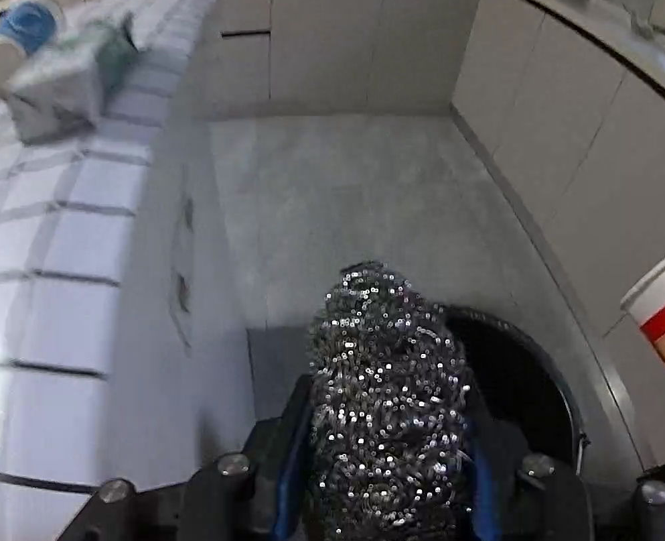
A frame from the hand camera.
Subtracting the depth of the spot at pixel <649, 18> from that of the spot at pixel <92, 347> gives -878 millimetres.
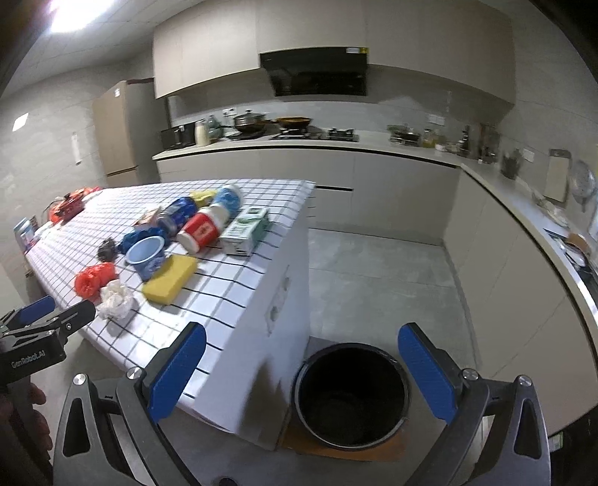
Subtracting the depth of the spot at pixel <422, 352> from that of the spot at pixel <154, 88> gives 1606 millimetres.
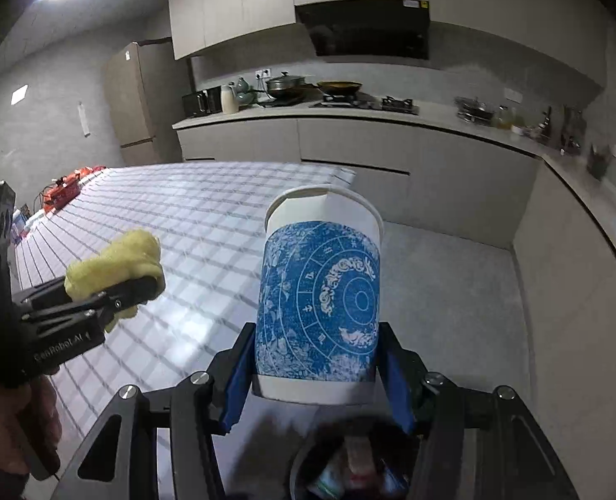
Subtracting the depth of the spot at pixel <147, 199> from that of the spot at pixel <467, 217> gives 923 millimetres.
